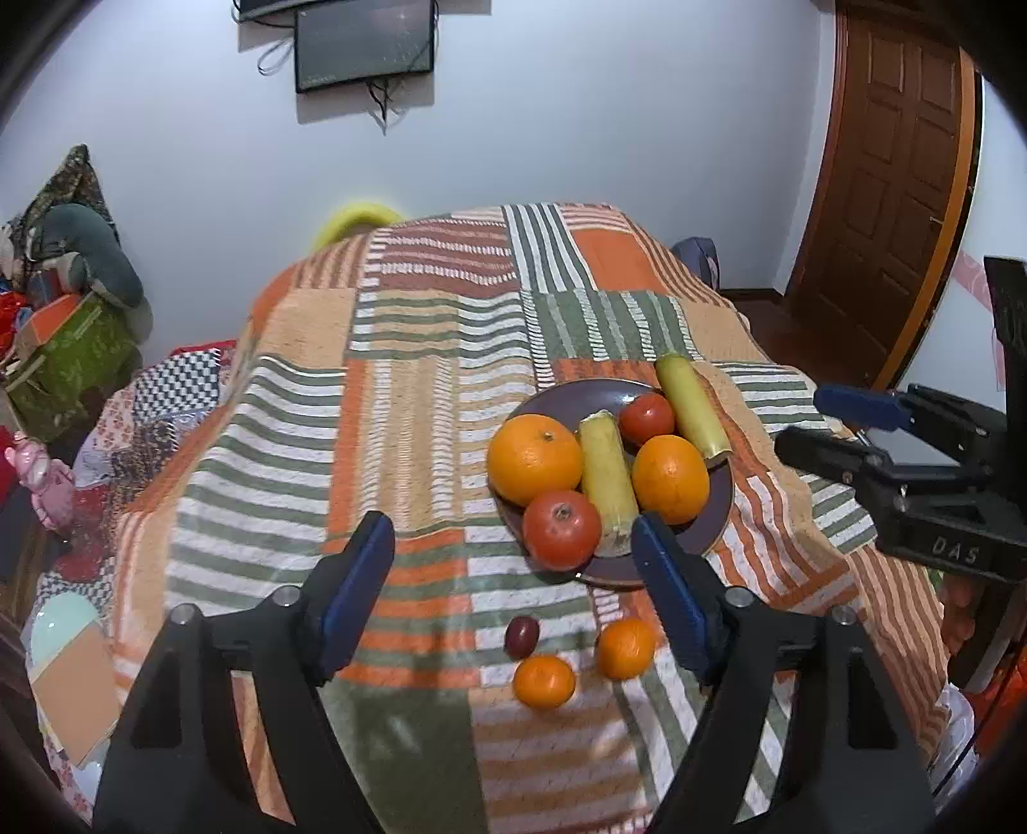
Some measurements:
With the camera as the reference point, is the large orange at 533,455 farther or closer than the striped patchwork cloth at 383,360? closer
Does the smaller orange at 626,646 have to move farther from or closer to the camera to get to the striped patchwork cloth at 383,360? farther
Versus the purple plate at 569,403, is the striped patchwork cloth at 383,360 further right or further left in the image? left
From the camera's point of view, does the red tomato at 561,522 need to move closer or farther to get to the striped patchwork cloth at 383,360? farther
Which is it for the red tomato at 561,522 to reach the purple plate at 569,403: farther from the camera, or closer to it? farther
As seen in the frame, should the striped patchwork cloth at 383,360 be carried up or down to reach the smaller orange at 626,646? down
